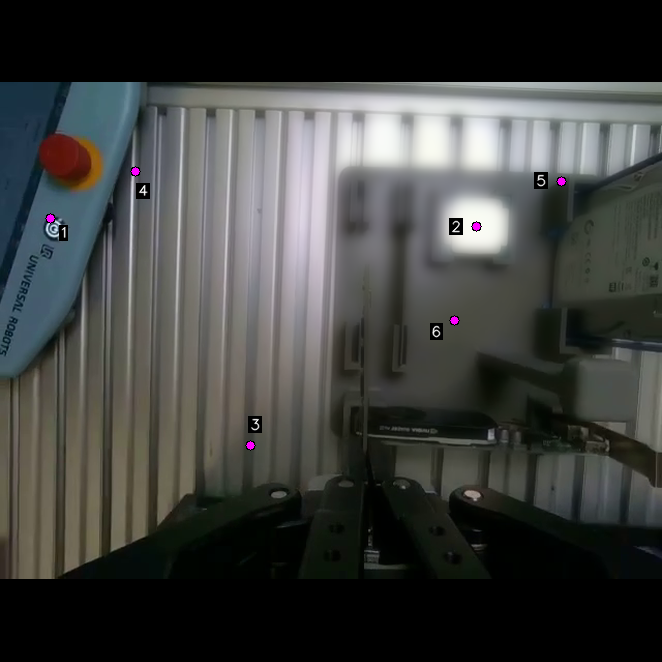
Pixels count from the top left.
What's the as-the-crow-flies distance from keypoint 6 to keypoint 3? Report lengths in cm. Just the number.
19.6
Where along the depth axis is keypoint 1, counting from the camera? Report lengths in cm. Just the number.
29.1
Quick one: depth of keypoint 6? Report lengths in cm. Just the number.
32.4
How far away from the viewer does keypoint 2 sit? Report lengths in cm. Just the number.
30.8
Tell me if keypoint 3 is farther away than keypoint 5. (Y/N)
Y
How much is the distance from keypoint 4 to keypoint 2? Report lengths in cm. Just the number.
27.8
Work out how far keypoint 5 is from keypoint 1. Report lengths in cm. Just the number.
37.0
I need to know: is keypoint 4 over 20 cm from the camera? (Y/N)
Y
